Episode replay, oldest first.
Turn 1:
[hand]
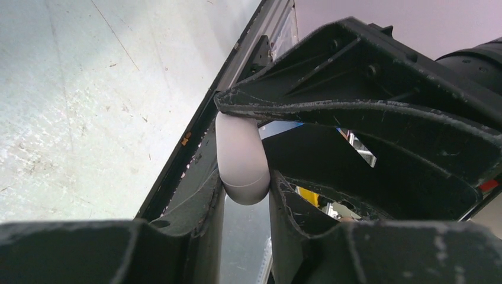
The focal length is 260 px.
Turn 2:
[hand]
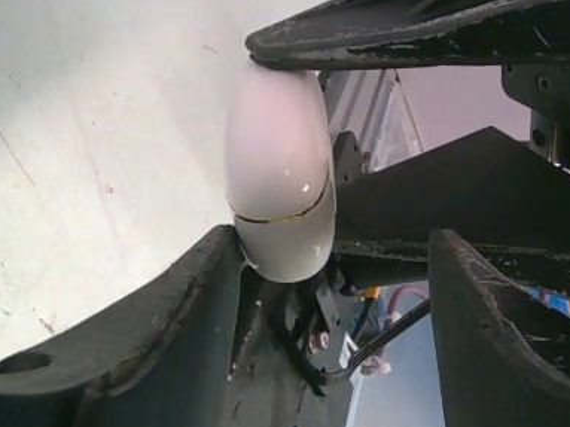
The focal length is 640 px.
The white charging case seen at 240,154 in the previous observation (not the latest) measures 0.9 inches across.
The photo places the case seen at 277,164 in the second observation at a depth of 5.1 inches.
